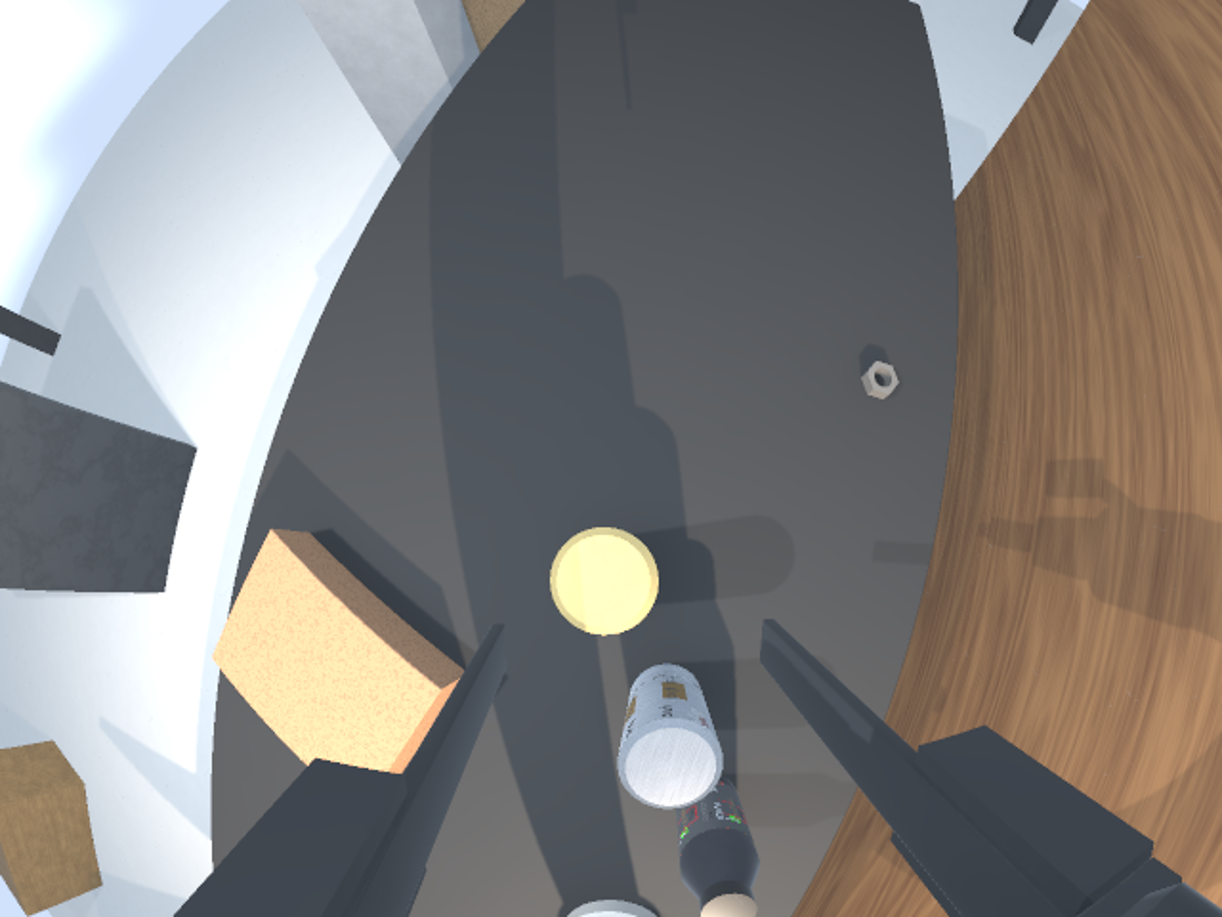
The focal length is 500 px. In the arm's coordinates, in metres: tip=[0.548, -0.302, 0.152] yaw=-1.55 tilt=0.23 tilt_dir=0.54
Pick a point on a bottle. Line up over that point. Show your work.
Bottle: at (718, 853)
Where the gripper would land: (644, 604)
Error right in the picture ≈ 0.044 m
Error up in the picture ≈ -0.155 m
Picture right, in the arm's axes = (cos(yaw), sin(yaw)) = (cos(-1.55), sin(-1.55)) = (0.021, -1.000)
Picture up, in the arm's axes = (-sin(yaw), cos(yaw)) = (1.000, 0.021)
Move = error right × picture right + error up × picture up = 0.044 × (0.021, -1.000) + (-0.155) × (1.000, 0.021) = (-0.154, -0.047) m
Target = tip + move = (0.548, -0.302) + (-0.154, -0.047) = (0.394, -0.349) m
Length of the move = √((-0.154)² + (-0.047)²) = 0.161 m
Lined up before moving (within 0.02 m)? 0.161 ≥ 0.02, so no
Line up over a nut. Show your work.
Nut: at (884, 375)
Where the gripper would land: (644, 604)
Error right in the picture ≈ 0.200 m
Error up in the picture ≈ 0.162 m
Picture right, in the arm's axes = (cos(yaw), sin(yaw)) = (cos(-1.55), sin(-1.55)) = (0.021, -1.000)
Picture up, in the arm's axes = (-sin(yaw), cos(yaw)) = (1.000, 0.021)
Move = error right × picture right + error up × picture up = 0.200 × (0.021, -1.000) + 0.162 × (1.000, 0.021) = (0.166, -0.197) m
Target = tip + move = (0.548, -0.302) + (0.166, -0.197) = (0.714, -0.499) m
Length of the move = √(0.166² + (-0.197)²) = 0.258 m
Lined up before moving (within 0.02 m)? 0.258 ≥ 0.02, so no
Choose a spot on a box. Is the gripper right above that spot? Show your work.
Box: at (331, 660)
Where the gripper would land: (644, 604)
Error right in the picture ≈ -0.233 m
Error up in the picture ≈ -0.064 m
Picture right, in the arm's axes = (cos(yaw), sin(yaw)) = (cos(-1.55), sin(-1.55)) = (0.021, -1.000)
Picture up, in the arm's axes = (-sin(yaw), cos(yaw)) = (1.000, 0.021)
Move = error right × picture right + error up × picture up = -0.233 × (0.021, -1.000) + (-0.064) × (1.000, 0.021) = (-0.069, 0.232) m
Target = tip + move = (0.548, -0.302) + (-0.069, 0.232) = (0.479, -0.070) m
Length of the move = √((-0.069)² + 0.232²) = 0.242 m
Lined up (within 0.02 m)? 0.242 ≥ 0.02, so no
